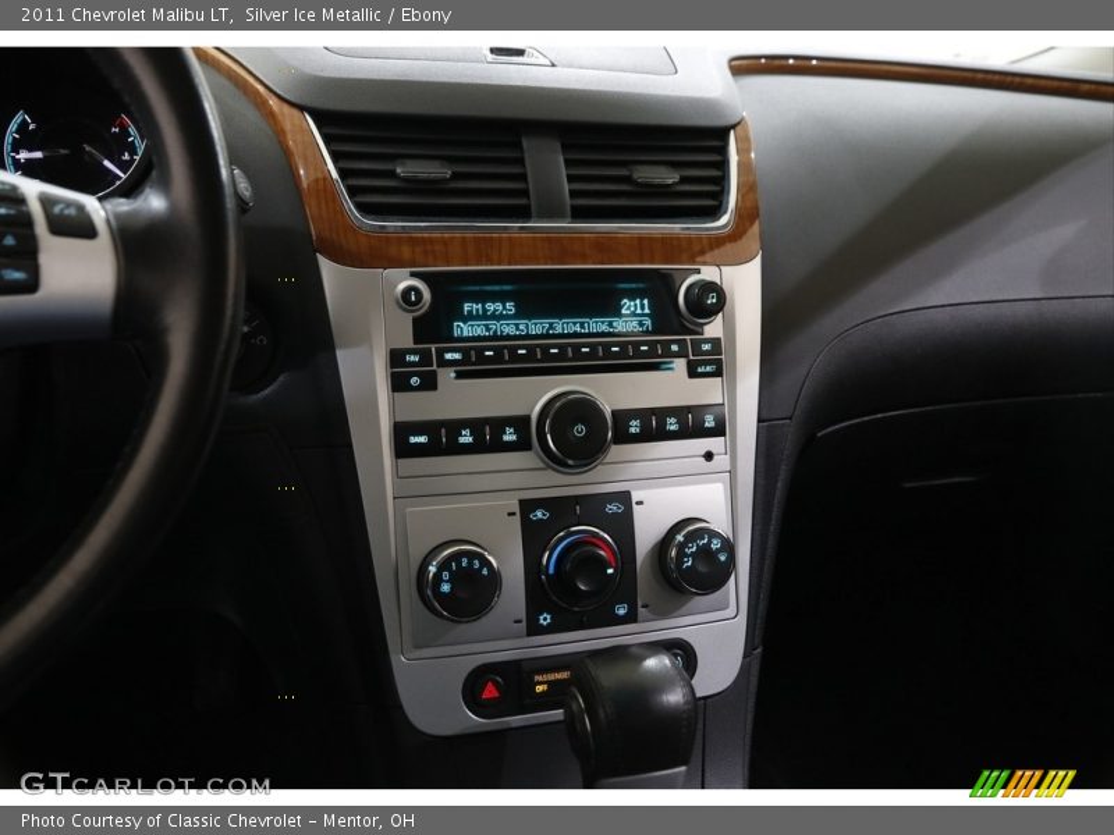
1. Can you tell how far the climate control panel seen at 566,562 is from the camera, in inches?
The camera sees the climate control panel seen at 566,562 at a depth of 28.6 inches.
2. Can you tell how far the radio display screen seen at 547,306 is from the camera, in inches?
The camera sees the radio display screen seen at 547,306 at a depth of 29.0 inches.
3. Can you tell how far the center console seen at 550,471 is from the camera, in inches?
The camera sees the center console seen at 550,471 at a depth of 28.9 inches.
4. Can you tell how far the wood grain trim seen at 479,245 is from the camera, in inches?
The camera sees the wood grain trim seen at 479,245 at a depth of 28.4 inches.
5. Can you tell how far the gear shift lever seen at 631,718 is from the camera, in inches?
The camera sees the gear shift lever seen at 631,718 at a depth of 26.2 inches.
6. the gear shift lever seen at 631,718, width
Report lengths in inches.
For the gear shift lever seen at 631,718, the width is 2.6 inches.
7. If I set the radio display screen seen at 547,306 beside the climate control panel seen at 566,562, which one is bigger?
Out of the radio display screen seen at 547,306 and the climate control panel seen at 566,562, the one that is bigger in person is the climate control panel.
